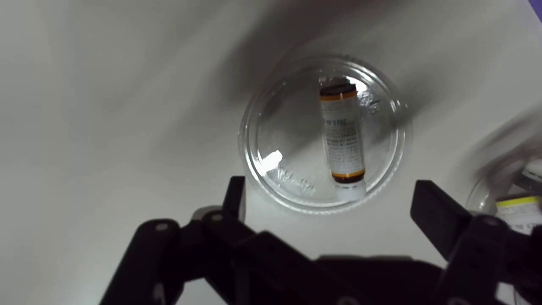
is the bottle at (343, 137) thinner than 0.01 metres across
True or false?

False.

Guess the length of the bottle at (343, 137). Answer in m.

0.089 metres.

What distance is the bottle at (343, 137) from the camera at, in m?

0.208 metres.

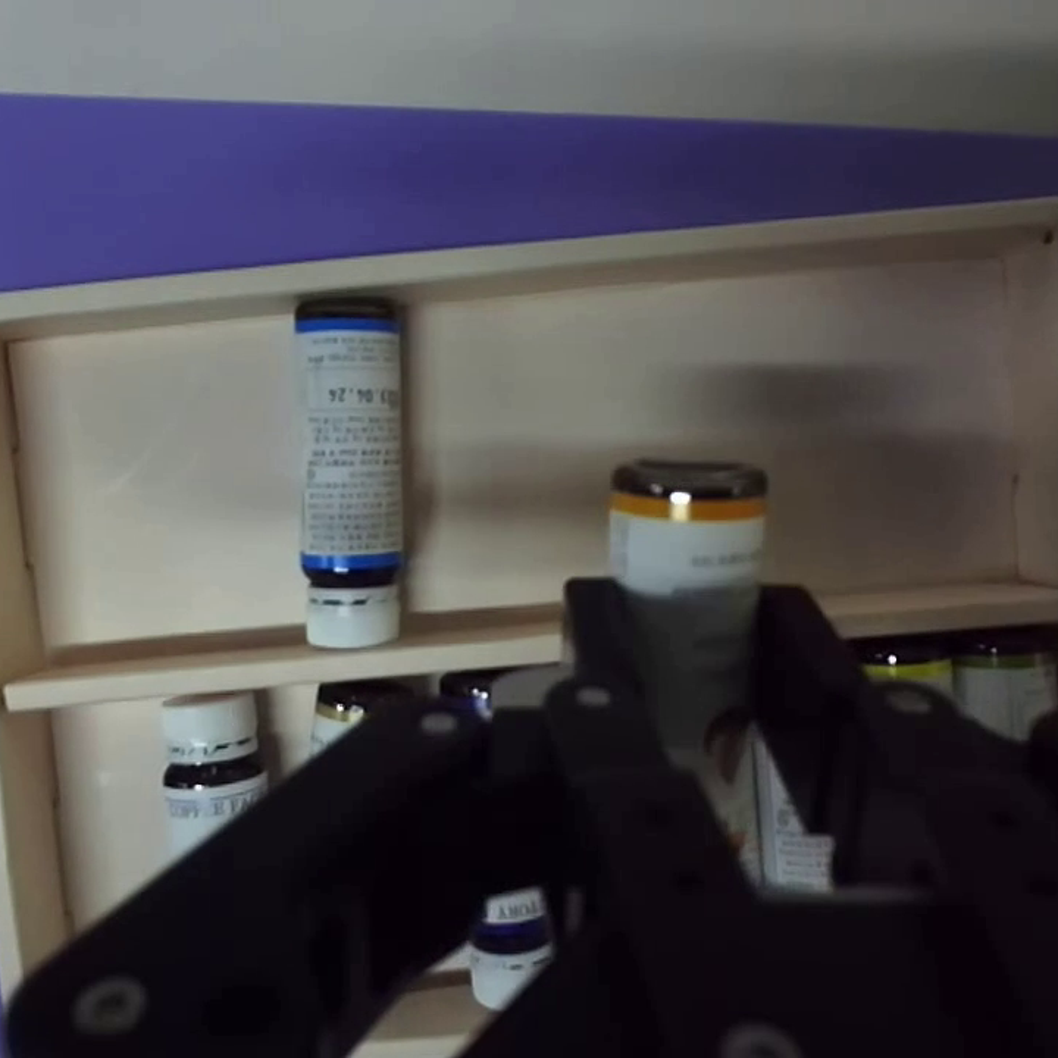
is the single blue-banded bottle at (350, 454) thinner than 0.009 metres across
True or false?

False.

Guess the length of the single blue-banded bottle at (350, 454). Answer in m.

0.078 metres.

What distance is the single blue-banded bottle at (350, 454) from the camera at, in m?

0.239 metres.

